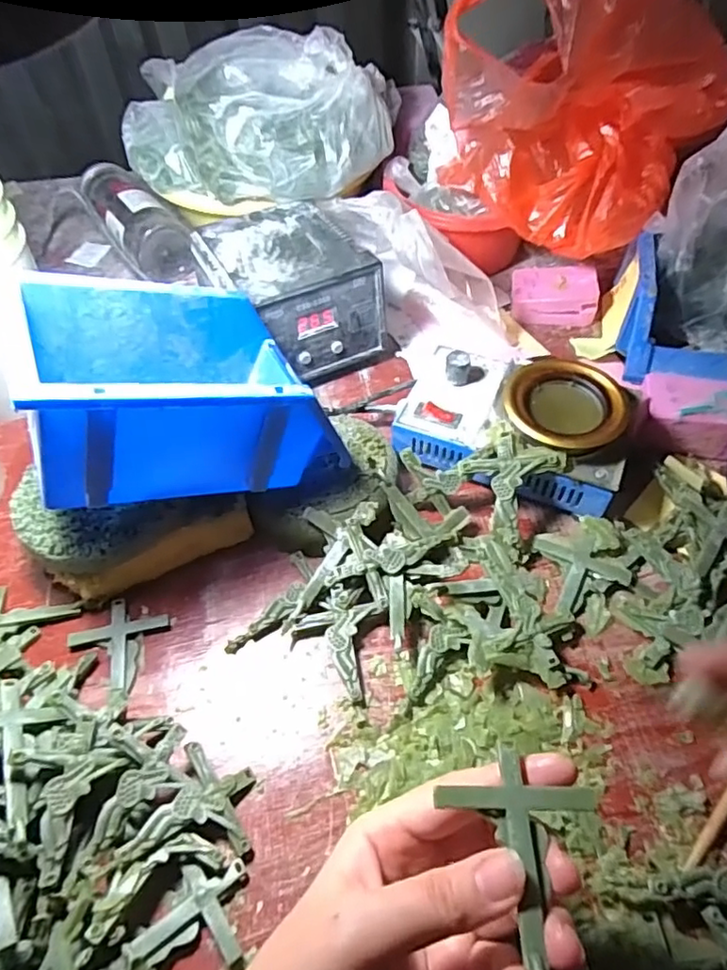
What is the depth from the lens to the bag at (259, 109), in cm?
50.4
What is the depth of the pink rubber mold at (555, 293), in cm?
53.2
